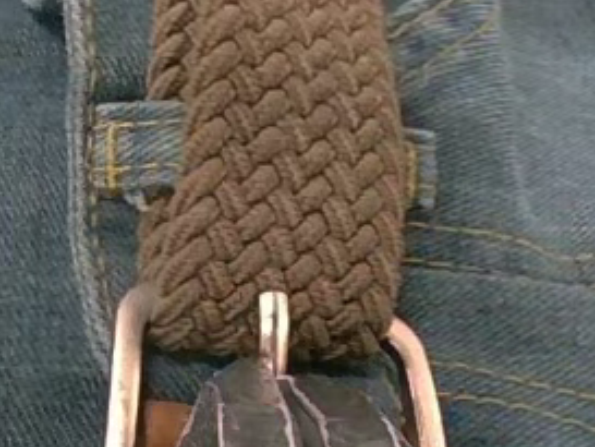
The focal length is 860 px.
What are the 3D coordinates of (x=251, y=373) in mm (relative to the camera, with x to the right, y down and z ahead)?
(-5, 17, 92)

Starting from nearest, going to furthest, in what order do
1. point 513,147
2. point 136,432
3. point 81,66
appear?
point 136,432 → point 81,66 → point 513,147

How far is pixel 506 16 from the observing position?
18.3 centimetres

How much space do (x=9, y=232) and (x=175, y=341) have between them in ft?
0.115

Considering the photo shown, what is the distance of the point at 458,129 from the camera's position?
5.94 inches

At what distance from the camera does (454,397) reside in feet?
0.385

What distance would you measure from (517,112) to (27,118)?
8.9cm

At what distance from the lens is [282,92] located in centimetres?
11.2

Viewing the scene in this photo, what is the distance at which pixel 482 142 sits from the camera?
0.499 ft

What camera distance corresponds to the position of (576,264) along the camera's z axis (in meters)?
0.145

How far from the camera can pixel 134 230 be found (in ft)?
0.384

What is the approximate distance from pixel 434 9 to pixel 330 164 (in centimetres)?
6.8

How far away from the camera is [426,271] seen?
0.425ft

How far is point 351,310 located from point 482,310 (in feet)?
0.115

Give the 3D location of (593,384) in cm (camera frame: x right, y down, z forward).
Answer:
(4.4, 2.4, 12.9)

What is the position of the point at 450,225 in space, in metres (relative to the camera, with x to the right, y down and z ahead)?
(0.024, 0.001, 0.137)

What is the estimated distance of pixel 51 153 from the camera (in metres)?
0.127

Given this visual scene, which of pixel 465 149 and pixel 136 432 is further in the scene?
pixel 465 149

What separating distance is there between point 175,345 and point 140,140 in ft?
0.094

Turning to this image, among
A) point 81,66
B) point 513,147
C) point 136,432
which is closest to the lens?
point 136,432

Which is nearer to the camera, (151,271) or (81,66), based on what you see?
(151,271)

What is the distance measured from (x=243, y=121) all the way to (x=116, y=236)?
0.081 ft

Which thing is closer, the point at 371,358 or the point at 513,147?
the point at 371,358
